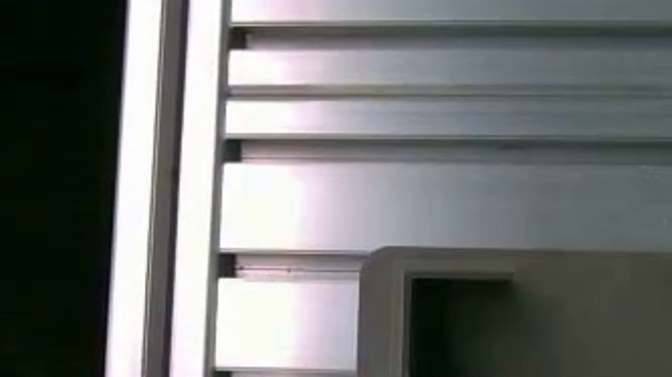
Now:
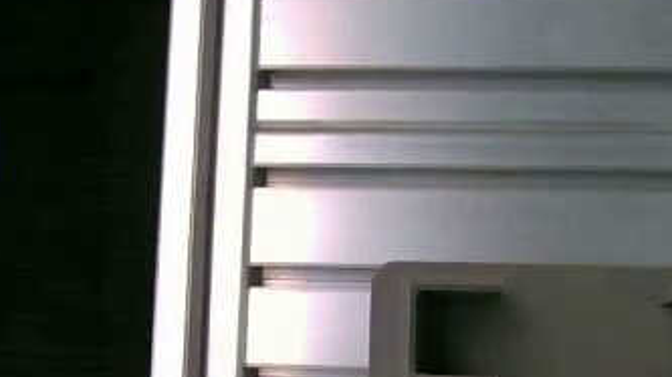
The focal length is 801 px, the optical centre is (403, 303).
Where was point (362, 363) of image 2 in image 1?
[349, 366]
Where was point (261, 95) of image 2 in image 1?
[233, 56]
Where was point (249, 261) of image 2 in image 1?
[218, 247]
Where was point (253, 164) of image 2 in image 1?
[224, 135]
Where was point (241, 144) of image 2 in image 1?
[210, 112]
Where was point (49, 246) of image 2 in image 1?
[38, 245]
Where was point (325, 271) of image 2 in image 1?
[308, 258]
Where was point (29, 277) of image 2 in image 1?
[17, 276]
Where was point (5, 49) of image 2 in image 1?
out of view
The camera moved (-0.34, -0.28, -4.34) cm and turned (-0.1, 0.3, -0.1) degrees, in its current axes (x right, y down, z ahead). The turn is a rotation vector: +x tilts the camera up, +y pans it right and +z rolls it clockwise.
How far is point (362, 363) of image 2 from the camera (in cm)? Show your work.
In image 1: (349, 366)
Lens distortion: small
Without the rotation = (349, 366) rotated by (0.1, -0.3, 0.1) degrees = (345, 365)
Disparity in x = 345 - 362 = -17 px
Pixels from centre = 345 - 403 = -58 px
Depth = (focal length * move right - pixels from centre * move ahead) / disparity = (801 * (-0.34) - (-58) * (-4.34)) / (-17) = (-272.34 - 251.72) / (-17) = -524.06 / (-17) = 30.8 cm
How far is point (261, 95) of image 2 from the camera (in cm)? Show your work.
In image 1: (233, 56)
Lens distortion: small
Without the rotation = (233, 56) rotated by (0.1, -0.3, 0.1) degrees = (229, 54)
Disparity in y = 54 - 95 = -41 px
Pixels from centre = 54 - 303 = -249 px
Depth = (focal length * move down - pixels from centre * move ahead) / disparity = (801 * (-0.28) - (-249) * (-4.34)) / (-41) = (-224.28 - 1080.66) / (-41) = -1304.94 / (-41) = 31.8 cm
